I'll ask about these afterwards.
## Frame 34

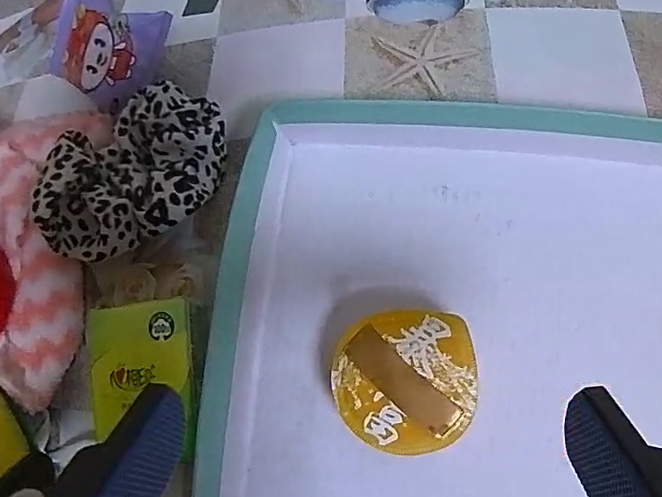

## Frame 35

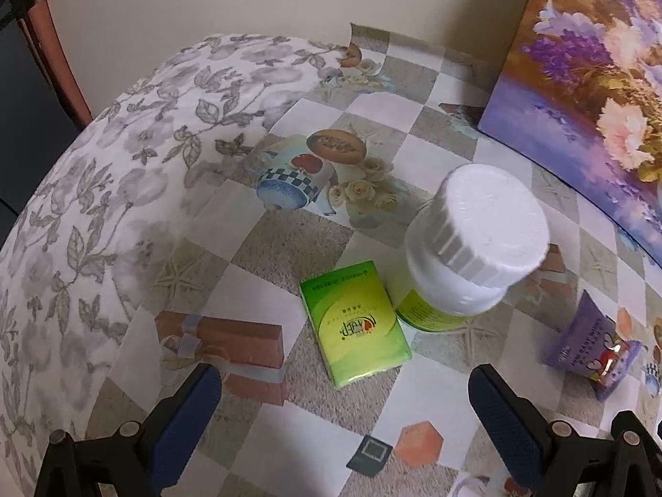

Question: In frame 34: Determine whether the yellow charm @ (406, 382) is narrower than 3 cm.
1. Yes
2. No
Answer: 2

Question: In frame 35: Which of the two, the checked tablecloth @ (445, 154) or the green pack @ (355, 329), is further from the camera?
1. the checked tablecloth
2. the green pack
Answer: 1

